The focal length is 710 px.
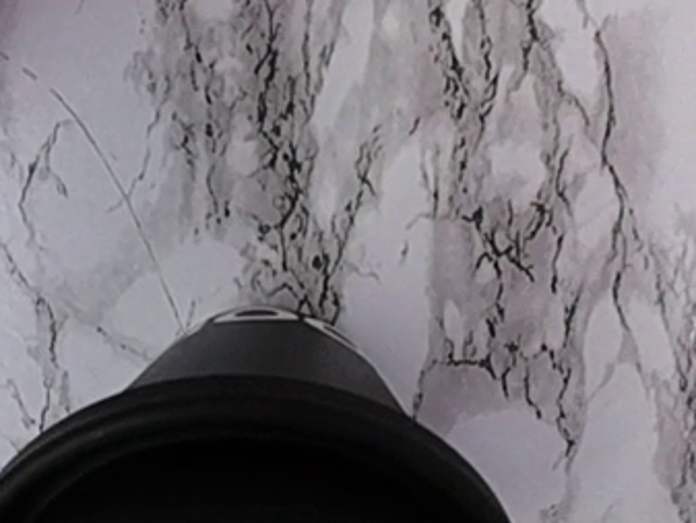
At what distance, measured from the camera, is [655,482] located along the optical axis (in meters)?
0.212

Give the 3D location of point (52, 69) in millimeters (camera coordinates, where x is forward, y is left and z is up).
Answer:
(174, 77, 52)

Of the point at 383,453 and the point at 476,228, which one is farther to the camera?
the point at 476,228

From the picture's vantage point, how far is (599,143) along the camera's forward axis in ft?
0.625

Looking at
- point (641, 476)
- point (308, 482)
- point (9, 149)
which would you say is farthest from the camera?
point (641, 476)

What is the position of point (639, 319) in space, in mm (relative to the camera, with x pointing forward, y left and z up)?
(201, -87, -16)

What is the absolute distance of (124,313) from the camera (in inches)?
7.37

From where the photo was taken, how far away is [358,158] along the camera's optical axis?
0.609 feet

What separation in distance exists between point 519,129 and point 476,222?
0.092ft

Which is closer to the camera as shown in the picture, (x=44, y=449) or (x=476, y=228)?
(x=44, y=449)

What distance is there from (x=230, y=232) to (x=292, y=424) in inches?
4.38

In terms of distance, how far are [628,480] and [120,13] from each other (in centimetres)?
20.5

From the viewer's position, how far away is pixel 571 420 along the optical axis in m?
0.205

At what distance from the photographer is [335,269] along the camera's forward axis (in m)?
0.190

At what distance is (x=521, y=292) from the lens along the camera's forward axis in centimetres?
19.6

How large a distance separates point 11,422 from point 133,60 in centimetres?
11.0

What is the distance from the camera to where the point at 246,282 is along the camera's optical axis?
0.619 ft

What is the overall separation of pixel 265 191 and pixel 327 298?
0.109 feet

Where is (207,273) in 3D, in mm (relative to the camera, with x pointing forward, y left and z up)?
(187, 37, -3)

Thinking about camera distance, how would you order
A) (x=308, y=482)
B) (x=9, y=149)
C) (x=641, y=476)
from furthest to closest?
1. (x=641, y=476)
2. (x=9, y=149)
3. (x=308, y=482)

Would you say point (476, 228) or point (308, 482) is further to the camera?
point (476, 228)

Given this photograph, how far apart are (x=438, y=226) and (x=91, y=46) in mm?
104

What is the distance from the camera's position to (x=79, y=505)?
0.079 m
